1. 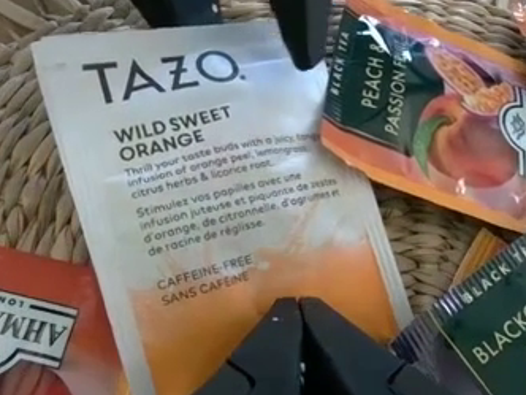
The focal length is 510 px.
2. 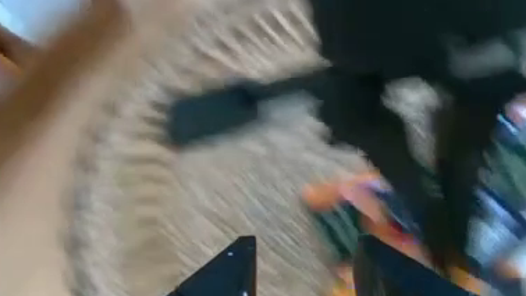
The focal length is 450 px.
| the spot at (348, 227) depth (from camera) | 27.9 centimetres |
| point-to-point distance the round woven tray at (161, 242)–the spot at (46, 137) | 12.5 centimetres |
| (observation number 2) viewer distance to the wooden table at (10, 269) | 27.2 centimetres |
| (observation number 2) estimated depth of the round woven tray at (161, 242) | 27.9 centimetres |
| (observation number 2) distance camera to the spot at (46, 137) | 32.4 centimetres |
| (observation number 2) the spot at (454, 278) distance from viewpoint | 17.4 centimetres |
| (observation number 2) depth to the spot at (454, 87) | 15.9 centimetres |
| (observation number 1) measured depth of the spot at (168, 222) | 10.0 centimetres |
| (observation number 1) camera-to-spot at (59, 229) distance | 11.0 centimetres |
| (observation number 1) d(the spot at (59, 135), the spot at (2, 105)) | 3.5 centimetres |
